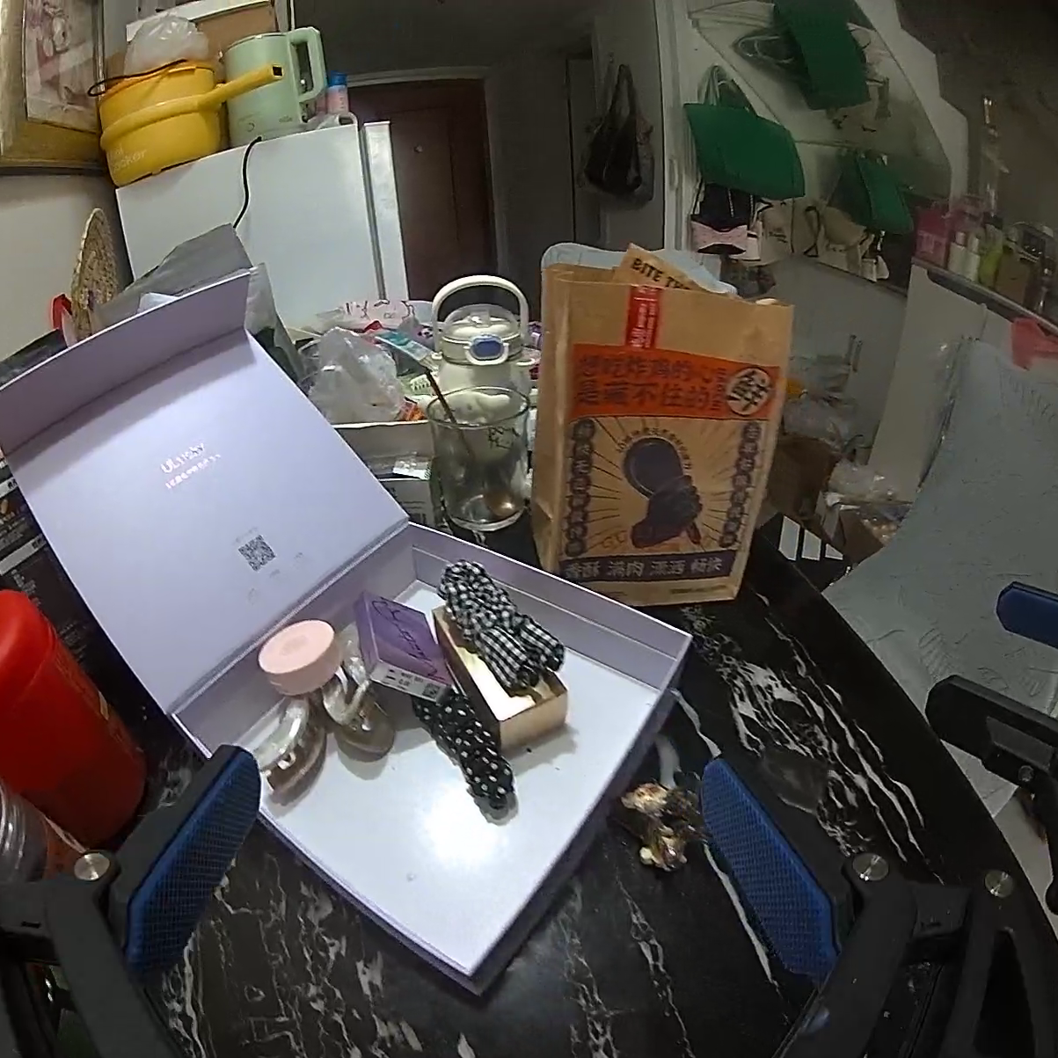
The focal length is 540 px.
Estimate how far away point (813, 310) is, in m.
1.684
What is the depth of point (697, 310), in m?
0.253
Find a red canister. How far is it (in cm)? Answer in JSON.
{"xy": [32, 705], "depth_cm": 20.7}
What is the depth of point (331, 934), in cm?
23.6
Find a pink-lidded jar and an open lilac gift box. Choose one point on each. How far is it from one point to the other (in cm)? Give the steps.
Pink-lidded jar: at (300, 654), depth ≈ 30.4 cm
Open lilac gift box: at (550, 793), depth ≈ 29.1 cm
Difference in the image plane ≈ 16.5 cm
Depth difference = 30.4 - 29.1 = 1.3 cm
Distance = sqrt(difference in the image plane^2 + depth difference^2) = sqrt(16.5^2 + 1.3^2) = 16.6 cm
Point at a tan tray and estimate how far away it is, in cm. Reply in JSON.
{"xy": [522, 696], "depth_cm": 29.6}
